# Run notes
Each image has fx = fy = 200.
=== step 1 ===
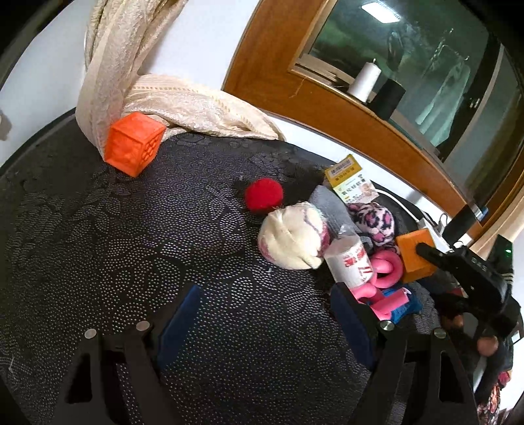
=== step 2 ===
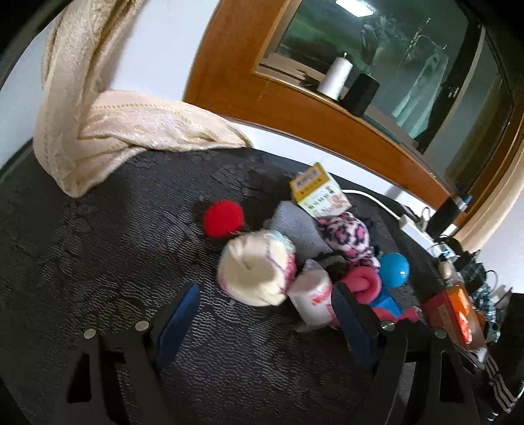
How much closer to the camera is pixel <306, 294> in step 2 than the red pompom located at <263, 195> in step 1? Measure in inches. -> 2.2 inches
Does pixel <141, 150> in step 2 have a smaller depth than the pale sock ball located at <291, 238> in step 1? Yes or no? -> no
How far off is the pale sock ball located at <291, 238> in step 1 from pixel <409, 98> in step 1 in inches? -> 33.7 inches
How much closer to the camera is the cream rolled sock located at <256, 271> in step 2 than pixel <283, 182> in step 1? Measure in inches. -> 5.3 inches
